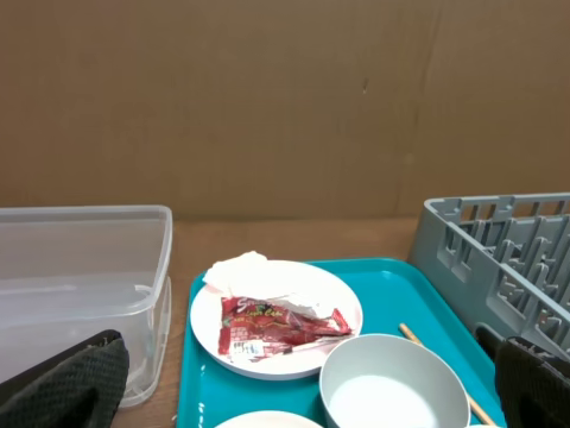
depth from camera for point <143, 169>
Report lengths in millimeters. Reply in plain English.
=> In this image, the depth of point <143, 169> is roughly 614 millimeters.
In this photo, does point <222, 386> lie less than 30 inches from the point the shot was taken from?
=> Yes
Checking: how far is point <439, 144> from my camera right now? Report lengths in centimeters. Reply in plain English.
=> Looking through the camera, point <439, 144> is about 65.6 centimeters away.
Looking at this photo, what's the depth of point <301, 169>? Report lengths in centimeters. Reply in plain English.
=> Looking through the camera, point <301, 169> is about 64.2 centimeters away.
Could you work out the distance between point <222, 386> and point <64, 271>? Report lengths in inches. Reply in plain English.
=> The vector from point <222, 386> to point <64, 271> has a length of 9.8 inches.
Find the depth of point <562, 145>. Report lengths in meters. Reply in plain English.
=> The distance from the camera to point <562, 145> is 0.692 meters.
